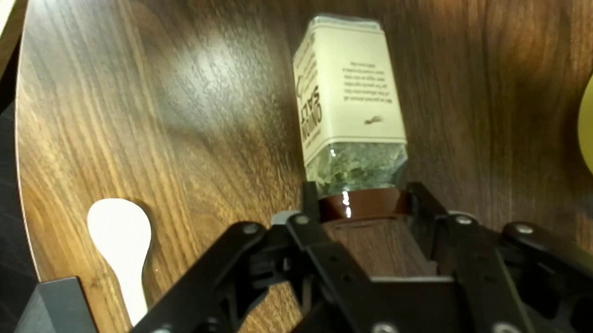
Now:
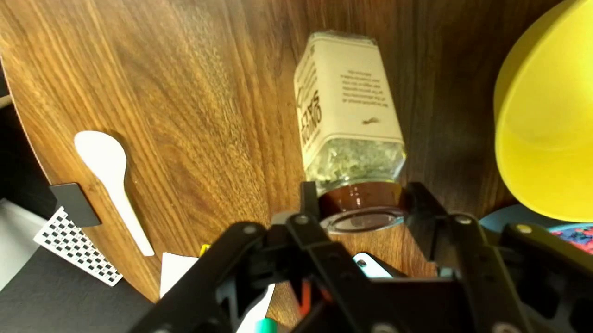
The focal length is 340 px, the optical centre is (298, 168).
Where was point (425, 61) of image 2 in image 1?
[497, 103]
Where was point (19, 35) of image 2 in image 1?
[46, 87]
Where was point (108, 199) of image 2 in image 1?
[115, 297]
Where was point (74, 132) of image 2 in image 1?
[88, 205]
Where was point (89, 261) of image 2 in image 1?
out of view
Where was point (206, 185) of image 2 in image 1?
hidden
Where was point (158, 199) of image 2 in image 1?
hidden
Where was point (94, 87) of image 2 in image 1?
[124, 145]
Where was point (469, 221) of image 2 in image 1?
on the gripper
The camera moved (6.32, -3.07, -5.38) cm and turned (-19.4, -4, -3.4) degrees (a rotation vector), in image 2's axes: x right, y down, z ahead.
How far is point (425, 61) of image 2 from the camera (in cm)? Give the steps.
In image 1: (497, 103)
Lens distortion: small
Corrected for the turn = (497, 103) rotated by (19.4, 4, 3.4) degrees = (568, -21)
Parallax in x = 568 - 425 = 143 px
Pixels from centre = 568 - 298 = 270 px
Depth = (focal length * move right - pixels from centre * move ahead) / parallax = (340 * 6.32 - 270 * (-5.38)) / 143 = (2148.8 - (-1452.6)) / 143 = 3601.4 / 143 = 25.2 cm
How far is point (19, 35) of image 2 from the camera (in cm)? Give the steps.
In image 1: (46, 87)
Lens distortion: small
Corrected for the turn = (46, 87) rotated by (19.4, 4, 3.4) degrees = (54, -60)
Parallax in y = -60 - 35 = -95 px
Pixels from centre = -60 - 168 = -228 px
Depth = (focal length * move down - pixels from centre * move ahead) / parallax = (340 * (-3.07) - (-228) * (-5.38)) / (-95) = (-1043.8 - 1226.64) / (-95) = -2270.44 / (-95) = 23.9 cm
